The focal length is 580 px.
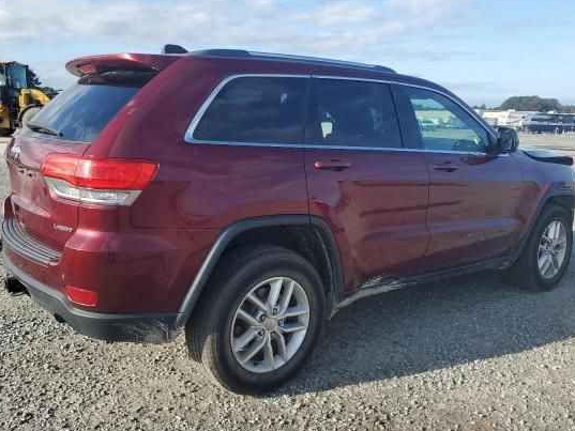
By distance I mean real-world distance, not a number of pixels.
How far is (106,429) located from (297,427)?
949mm

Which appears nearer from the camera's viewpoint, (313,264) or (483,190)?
(313,264)

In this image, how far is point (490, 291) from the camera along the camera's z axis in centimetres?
521

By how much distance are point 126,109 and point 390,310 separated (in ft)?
8.84

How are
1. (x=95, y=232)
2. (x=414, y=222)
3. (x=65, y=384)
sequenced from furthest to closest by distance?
(x=414, y=222)
(x=65, y=384)
(x=95, y=232)

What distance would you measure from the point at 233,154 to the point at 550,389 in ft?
7.57

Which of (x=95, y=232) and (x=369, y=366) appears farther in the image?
(x=369, y=366)

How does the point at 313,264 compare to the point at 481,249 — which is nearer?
the point at 313,264

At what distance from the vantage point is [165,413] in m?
3.06

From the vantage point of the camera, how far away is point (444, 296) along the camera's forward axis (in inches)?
197

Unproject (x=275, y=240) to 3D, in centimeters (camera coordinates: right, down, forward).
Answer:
(-7, 14, 340)

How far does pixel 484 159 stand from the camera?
453 centimetres

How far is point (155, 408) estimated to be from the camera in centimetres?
311

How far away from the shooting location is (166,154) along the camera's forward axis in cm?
285

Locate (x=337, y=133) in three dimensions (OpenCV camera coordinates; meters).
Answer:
(0.31, -0.52, 3.61)

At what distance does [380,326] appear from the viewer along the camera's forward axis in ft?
14.0

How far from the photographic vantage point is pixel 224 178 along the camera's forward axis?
298cm

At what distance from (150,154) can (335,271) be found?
4.48ft

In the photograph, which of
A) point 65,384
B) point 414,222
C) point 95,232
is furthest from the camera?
point 414,222

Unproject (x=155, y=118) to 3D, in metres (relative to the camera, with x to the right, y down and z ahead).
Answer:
(-0.66, -0.49, 2.90)

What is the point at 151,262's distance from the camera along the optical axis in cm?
281

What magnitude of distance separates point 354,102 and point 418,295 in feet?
6.58

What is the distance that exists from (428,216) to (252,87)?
1600 mm
